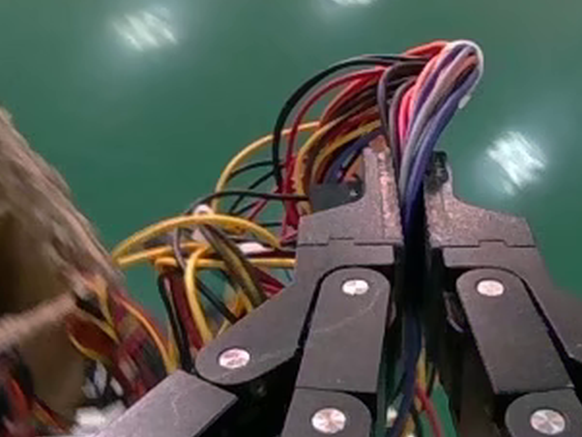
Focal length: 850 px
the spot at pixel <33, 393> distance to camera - 41 cm.
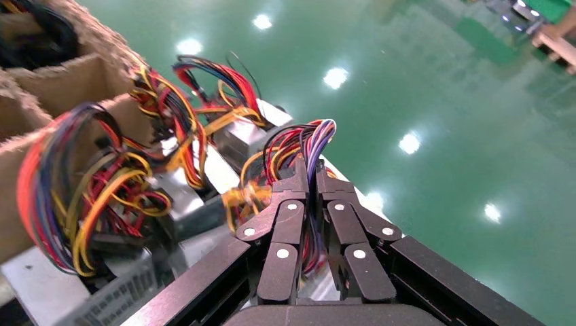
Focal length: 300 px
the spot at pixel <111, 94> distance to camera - 36 cm.
